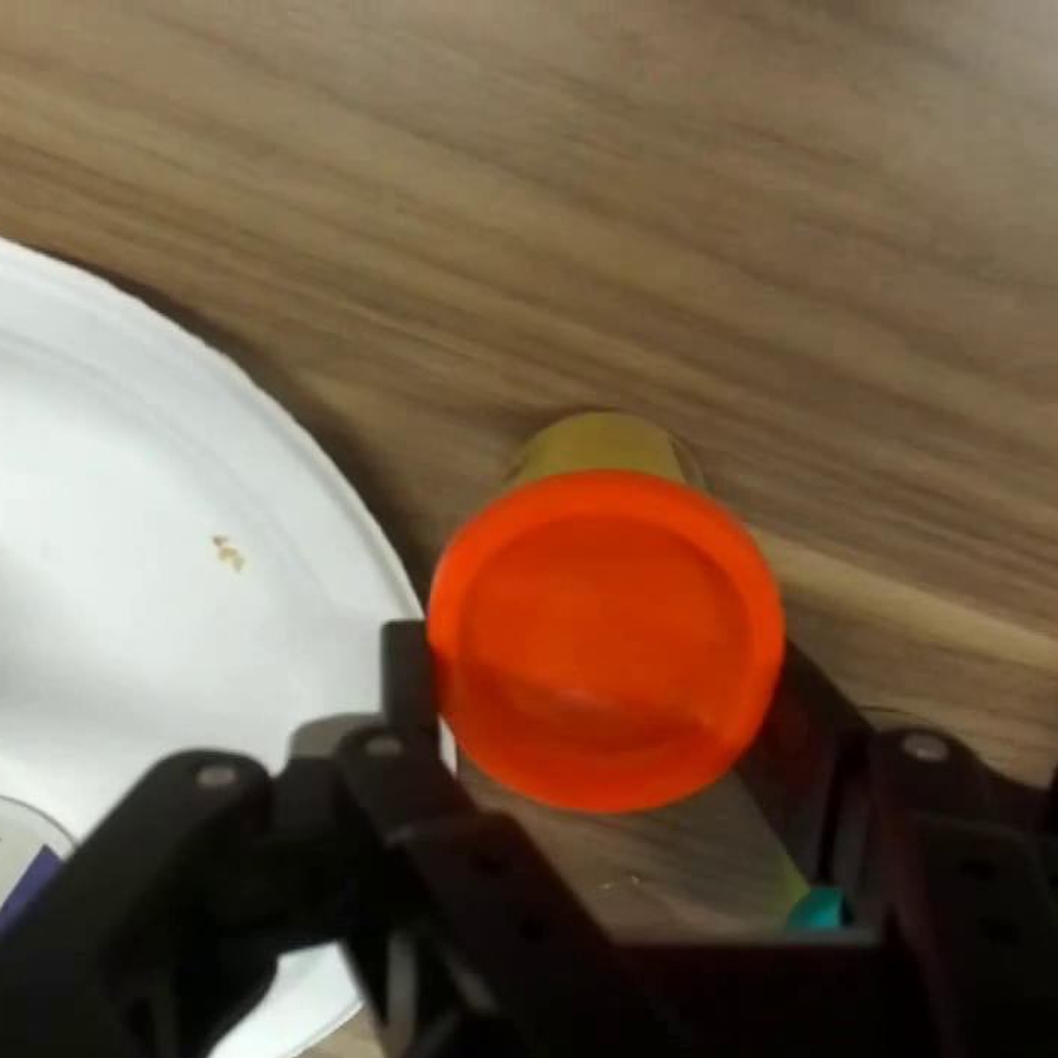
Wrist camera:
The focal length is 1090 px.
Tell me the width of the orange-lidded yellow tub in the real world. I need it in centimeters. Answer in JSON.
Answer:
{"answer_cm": 5.0}
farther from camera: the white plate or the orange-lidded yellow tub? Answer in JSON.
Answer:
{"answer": "white plate"}
